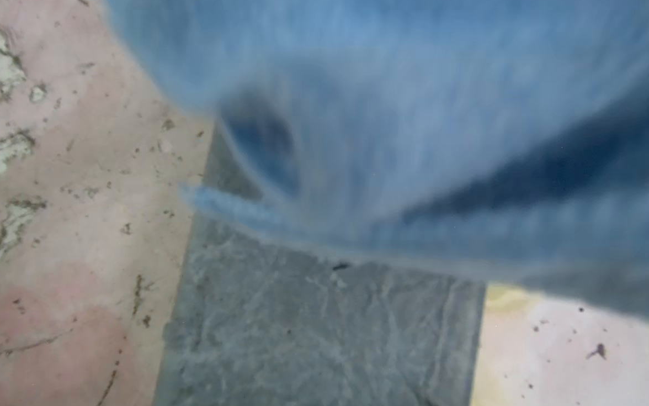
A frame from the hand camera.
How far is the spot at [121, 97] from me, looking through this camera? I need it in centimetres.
11.0 centimetres
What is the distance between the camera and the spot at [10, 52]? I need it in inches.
4.1 inches
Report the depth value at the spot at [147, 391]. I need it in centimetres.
10.2 centimetres
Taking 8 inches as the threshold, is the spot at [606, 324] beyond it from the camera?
no
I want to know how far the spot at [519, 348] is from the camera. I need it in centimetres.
12.8 centimetres
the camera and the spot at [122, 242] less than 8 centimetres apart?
no
